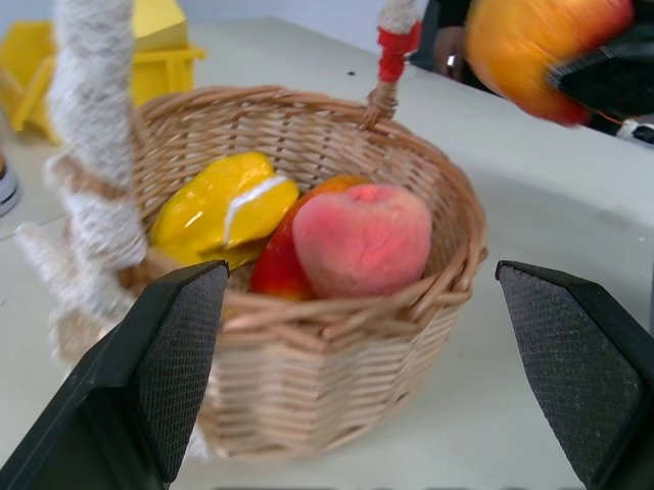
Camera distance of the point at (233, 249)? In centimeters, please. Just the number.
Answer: 25.0
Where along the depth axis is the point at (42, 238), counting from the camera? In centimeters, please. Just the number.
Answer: 12.3
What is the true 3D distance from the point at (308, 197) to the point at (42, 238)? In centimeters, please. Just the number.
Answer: 14.7
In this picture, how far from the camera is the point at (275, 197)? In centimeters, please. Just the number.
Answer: 25.4
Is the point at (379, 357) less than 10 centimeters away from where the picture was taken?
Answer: no
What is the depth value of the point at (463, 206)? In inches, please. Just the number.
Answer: 8.2
